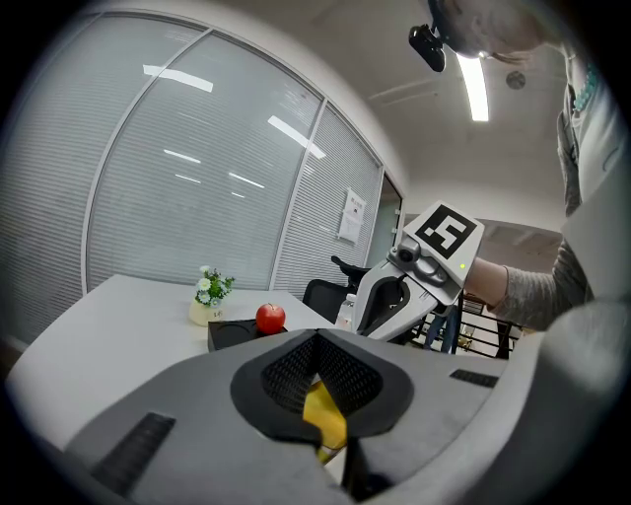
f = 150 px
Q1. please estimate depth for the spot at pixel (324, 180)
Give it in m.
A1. Around 1.155m.

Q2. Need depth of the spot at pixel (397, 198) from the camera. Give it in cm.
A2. Around 233.5cm.

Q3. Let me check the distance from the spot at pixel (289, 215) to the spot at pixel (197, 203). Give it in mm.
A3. Around 552mm.

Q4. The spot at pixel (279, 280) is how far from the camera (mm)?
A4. Around 1024mm.

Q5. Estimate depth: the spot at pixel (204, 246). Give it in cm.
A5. Around 69.1cm.

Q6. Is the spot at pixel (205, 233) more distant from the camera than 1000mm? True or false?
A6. False.

